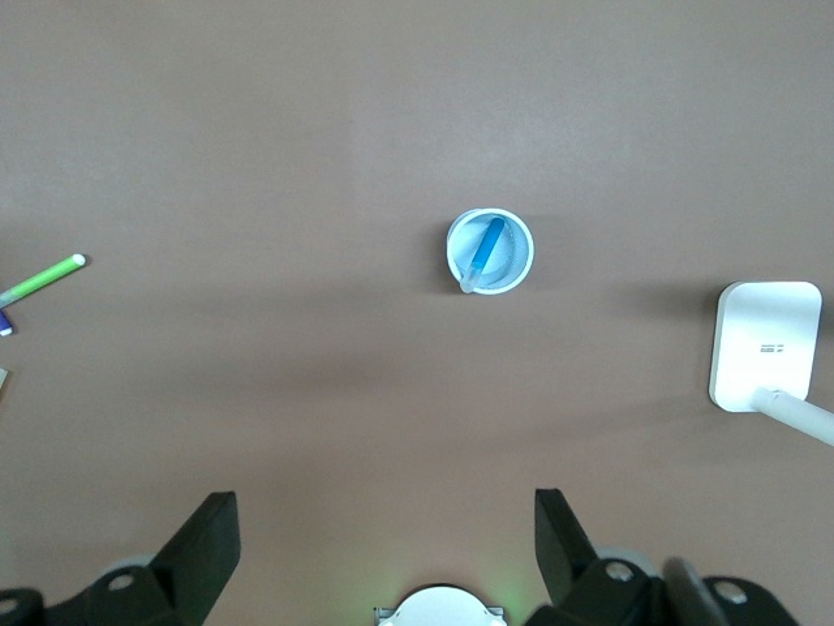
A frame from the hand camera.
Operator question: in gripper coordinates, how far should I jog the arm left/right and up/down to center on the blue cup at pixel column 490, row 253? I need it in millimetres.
Shift 93 millimetres right and 81 millimetres up.
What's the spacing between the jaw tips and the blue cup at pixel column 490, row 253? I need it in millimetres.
Distance from the fingertips to the blue cup at pixel column 490, row 253: 426 millimetres.
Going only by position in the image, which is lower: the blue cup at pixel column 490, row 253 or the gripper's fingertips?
The gripper's fingertips are lower in the image.
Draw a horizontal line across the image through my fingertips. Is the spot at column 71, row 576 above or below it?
In the image, the spot at column 71, row 576 is below the fingertips.
